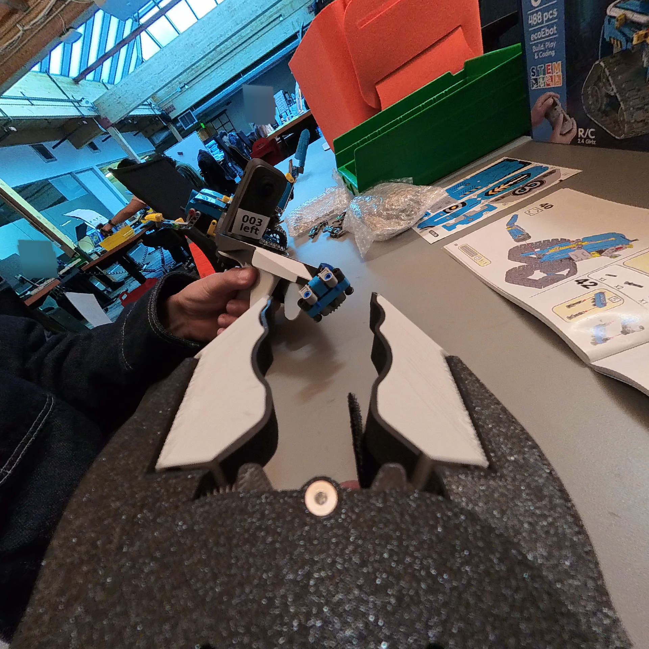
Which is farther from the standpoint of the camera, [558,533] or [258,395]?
[258,395]

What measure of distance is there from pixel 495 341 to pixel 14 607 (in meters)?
0.404

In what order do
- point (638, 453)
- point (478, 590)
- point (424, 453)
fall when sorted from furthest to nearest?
1. point (638, 453)
2. point (424, 453)
3. point (478, 590)

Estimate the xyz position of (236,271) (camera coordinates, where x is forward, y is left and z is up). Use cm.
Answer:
(25.4, 8.2, 5.0)

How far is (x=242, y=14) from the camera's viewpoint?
15.855ft

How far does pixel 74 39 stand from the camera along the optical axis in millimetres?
3899

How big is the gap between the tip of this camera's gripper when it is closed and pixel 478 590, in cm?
12.7

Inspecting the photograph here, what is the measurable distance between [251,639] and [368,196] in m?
0.430

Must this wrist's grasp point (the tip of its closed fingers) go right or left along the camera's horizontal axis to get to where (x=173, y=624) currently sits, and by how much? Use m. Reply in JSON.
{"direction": "left", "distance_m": 0.020}

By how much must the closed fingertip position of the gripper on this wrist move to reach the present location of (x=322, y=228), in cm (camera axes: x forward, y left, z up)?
(36.6, 0.3, 16.7)

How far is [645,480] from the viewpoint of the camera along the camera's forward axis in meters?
0.120

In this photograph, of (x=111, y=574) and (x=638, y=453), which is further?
(x=638, y=453)

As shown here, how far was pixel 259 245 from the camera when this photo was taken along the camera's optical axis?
11.25 inches

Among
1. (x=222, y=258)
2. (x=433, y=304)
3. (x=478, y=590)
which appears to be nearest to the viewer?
(x=478, y=590)

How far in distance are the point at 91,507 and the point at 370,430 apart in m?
0.063

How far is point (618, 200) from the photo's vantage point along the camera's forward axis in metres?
0.239

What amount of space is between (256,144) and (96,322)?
86.29 inches

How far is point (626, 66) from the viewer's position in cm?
24.5

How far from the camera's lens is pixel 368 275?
1.102 feet

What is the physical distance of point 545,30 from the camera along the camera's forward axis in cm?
29.3

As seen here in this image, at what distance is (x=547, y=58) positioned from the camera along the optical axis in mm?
307

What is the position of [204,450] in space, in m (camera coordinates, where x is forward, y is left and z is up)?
(0.064, 0.028, -0.030)

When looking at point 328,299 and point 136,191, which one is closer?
point 328,299

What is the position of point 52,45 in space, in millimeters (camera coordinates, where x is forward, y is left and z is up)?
(3447, 3438, 3532)

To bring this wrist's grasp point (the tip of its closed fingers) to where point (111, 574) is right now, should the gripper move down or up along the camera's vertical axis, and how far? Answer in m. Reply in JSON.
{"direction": "down", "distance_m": 0.054}

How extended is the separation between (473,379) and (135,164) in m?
1.398

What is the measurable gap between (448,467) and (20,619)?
13.55 inches
